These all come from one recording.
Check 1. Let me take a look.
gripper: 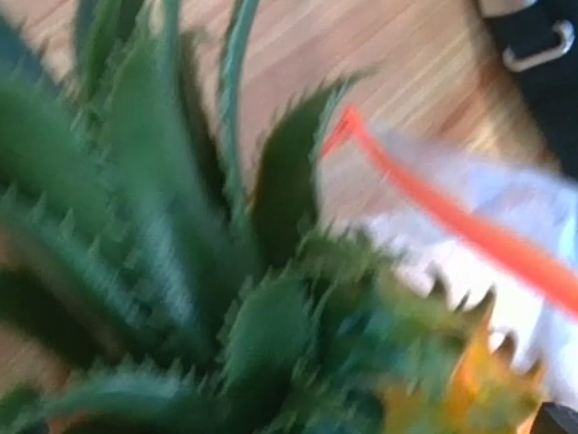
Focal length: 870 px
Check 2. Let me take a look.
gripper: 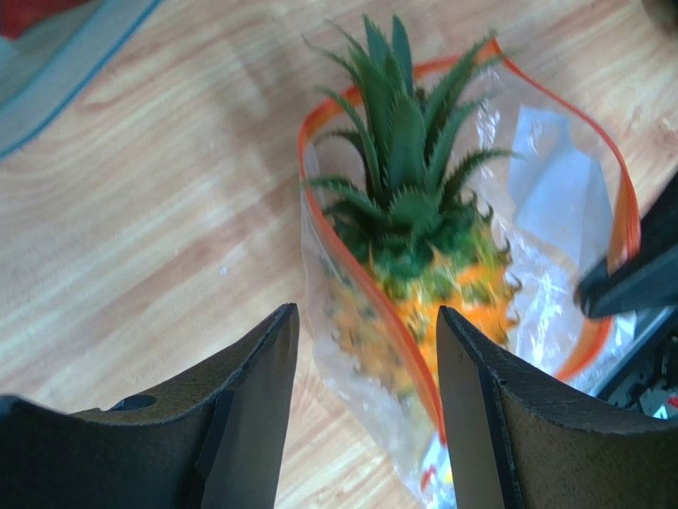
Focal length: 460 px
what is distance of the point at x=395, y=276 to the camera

Roughly 204 millimeters.

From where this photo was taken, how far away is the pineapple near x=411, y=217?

Roughly 199 millimeters.

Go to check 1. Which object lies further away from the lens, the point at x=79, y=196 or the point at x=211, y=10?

The point at x=211, y=10.

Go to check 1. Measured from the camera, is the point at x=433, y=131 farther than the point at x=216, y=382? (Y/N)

Y.

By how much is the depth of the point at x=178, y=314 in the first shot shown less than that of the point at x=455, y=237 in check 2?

76 millimeters.

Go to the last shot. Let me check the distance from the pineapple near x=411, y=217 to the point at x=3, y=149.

Roughly 188 millimeters.

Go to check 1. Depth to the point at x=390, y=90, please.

Roughly 281 millimeters.

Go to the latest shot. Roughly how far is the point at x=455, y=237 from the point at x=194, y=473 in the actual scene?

Roughly 162 millimeters.

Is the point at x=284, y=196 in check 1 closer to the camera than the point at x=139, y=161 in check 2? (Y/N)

Y.

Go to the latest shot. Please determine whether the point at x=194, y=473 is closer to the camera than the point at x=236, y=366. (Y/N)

Y.

